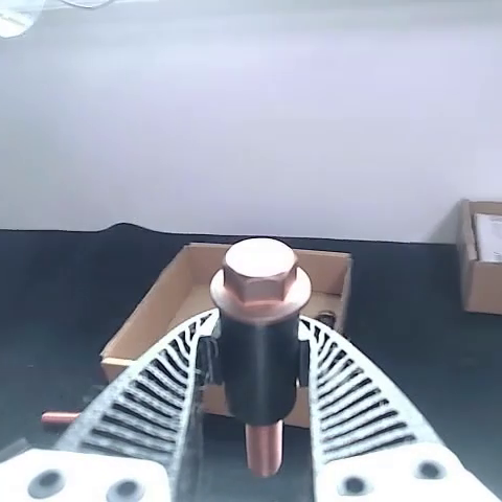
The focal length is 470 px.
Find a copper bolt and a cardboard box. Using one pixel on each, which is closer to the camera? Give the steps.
Copper bolt: at (263, 438), depth ~ 13.5 cm
Cardboard box: at (177, 297), depth ~ 43.7 cm
Compare the depths: 13.5 < 43.7
Answer: copper bolt
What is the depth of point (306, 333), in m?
0.12
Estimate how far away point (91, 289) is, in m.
0.50
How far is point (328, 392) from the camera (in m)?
0.10
